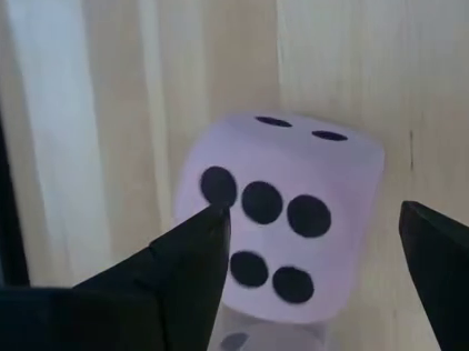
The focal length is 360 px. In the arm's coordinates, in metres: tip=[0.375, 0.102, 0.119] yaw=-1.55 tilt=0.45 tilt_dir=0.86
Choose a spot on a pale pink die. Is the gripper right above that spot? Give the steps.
Pale pink die: at (278, 216)
Where the gripper would land: (332, 199)
Offset right in the picture ≈ -0.021 m
Offset up in the picture ≈ -0.009 m
Picture right, in the arm's axes = (cos(yaw), sin(yaw)) = (cos(-1.55), sin(-1.55)) = (0.021, -1.000)
Picture up, in the arm's axes = (-sin(yaw), cos(yaw)) = (1.000, 0.021)
Move = offset right × picture right + offset up × picture up = -0.021 × (0.021, -1.000) + (-0.009) × (1.000, 0.021) = (-0.009, 0.021) m
New position = tip + move = (0.375, 0.102) + (-0.009, 0.021) = (0.366, 0.123) m
Distance to move = √((-0.009)² + 0.021²) = 0.023 m
Lined up (within 0.02 m)? 0.023 ≥ 0.02, so no
